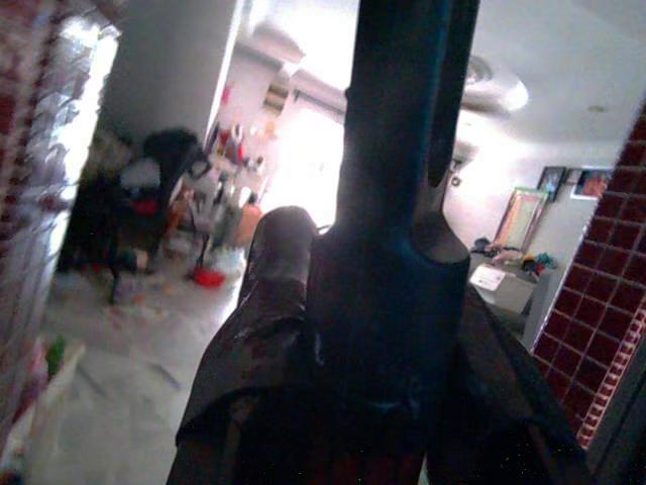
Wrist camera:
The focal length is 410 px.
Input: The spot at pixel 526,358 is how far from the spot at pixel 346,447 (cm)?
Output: I'd say 3.1 cm.
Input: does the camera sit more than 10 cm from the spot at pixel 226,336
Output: no
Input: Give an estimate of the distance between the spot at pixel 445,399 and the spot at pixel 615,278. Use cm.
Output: roughly 84.0 cm
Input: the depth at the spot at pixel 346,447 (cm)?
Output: Somewhere near 6.1 cm.
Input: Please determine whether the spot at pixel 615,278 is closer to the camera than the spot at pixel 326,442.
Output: no
